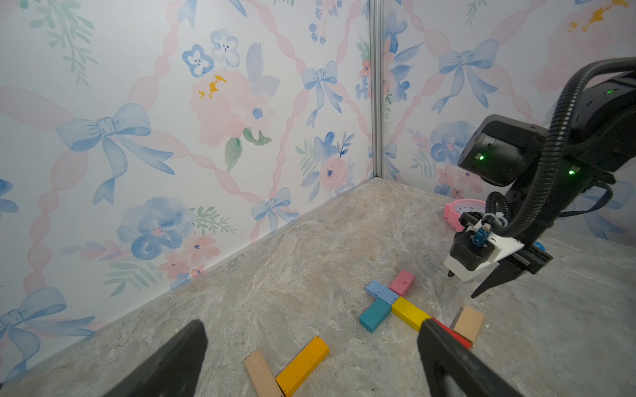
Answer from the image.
<question>Robot: what's my move to the short yellow block at 303,364 in my own frame, on all axes?
A: left by 0.6 in / up by 11.3 in / forward by 5.7 in
B: left by 0.6 in / down by 11.3 in / forward by 5.7 in</question>
<answer>B</answer>
<question>how far left or right do the fingers have to go to be in line with the light-blue block at 376,290
A: left by 5.0 in
B: right by 5.0 in</question>
<answer>B</answer>
<question>Would the gripper have to move left or right to meet the pink block at 405,279?
A: right
B: left</question>
<answer>A</answer>
